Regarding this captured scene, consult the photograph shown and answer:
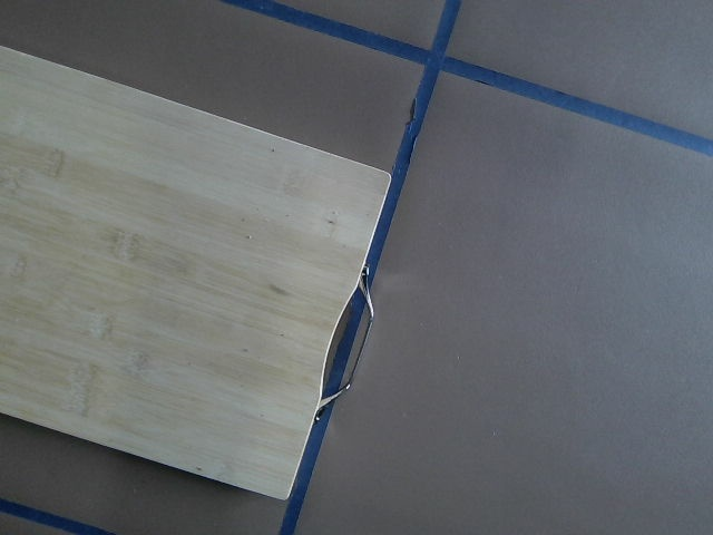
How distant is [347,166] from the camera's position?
35.6 cm

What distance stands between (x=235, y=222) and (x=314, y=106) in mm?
98

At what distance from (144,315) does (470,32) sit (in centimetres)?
30.2

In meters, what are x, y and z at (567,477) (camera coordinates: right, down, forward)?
(0.156, 0.158, 0.384)

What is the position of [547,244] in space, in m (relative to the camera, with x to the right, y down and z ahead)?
(0.136, -0.015, 0.370)

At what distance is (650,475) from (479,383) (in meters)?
0.15

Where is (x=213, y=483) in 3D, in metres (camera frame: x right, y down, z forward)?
(-0.107, 0.161, 0.381)

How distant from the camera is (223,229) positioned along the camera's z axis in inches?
14.08

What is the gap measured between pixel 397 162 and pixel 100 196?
207 millimetres

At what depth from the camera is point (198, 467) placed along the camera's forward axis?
37.2cm

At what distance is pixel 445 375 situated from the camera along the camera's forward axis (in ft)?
1.24

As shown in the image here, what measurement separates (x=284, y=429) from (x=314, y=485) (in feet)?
0.17

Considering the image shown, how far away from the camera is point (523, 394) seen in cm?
37.9

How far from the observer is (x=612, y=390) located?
37.9 cm

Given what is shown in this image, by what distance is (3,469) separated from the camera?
1.243ft

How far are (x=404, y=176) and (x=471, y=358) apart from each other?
0.461 ft

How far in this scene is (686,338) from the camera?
0.38 m

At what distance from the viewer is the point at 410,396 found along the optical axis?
0.38 meters
